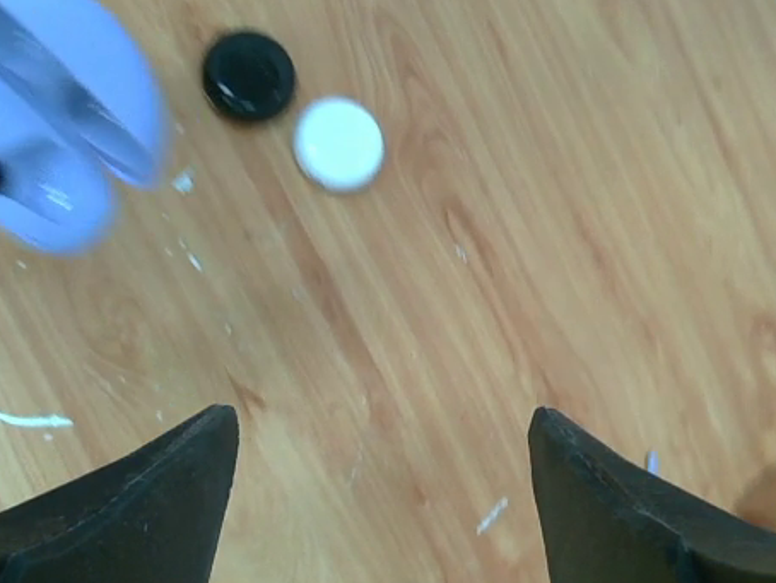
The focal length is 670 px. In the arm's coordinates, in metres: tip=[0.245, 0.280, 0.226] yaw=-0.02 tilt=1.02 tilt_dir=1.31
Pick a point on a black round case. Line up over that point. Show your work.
Black round case: pixel (248, 74)
Going straight down, the gripper lands at: (244, 416)
Gap right in the image ~ -0.007 m
Gap up in the image ~ 0.175 m
Image right, in the arm's axes = (cos(yaw), sin(yaw)) = (cos(-0.02), sin(-0.02)) = (1.000, -0.020)
Image up, in the arm's axes = (-sin(yaw), cos(yaw)) = (0.020, 1.000)
Move = gap right * image right + gap up * image up = -0.007 * (1.000, -0.020) + 0.175 * (0.020, 1.000) = (-0.004, 0.175) m
Target = tip + move = (0.245, 0.280) + (-0.004, 0.175) = (0.241, 0.455) m
Distance to move = sqrt((-0.004)**2 + 0.175**2) = 0.175 m
Lined up to begin with (within 0.02 m)? 0.175 >= 0.02, so no
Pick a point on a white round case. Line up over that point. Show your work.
White round case: pixel (339, 142)
Going straight down, the gripper lands at: (244, 416)
Gap right in the image ~ 0.041 m
Gap up in the image ~ 0.146 m
Image right, in the arm's axes = (cos(yaw), sin(yaw)) = (cos(-0.02), sin(-0.02)) = (1.000, -0.020)
Image up, in the arm's axes = (-sin(yaw), cos(yaw)) = (0.020, 1.000)
Move = gap right * image right + gap up * image up = 0.041 * (1.000, -0.020) + 0.146 * (0.020, 1.000) = (0.044, 0.145) m
Target = tip + move = (0.245, 0.280) + (0.044, 0.145) = (0.289, 0.425) m
Distance to move = sqrt(0.044**2 + 0.145**2) = 0.152 m
Lined up to begin with (within 0.02 m)? 0.152 >= 0.02, so no
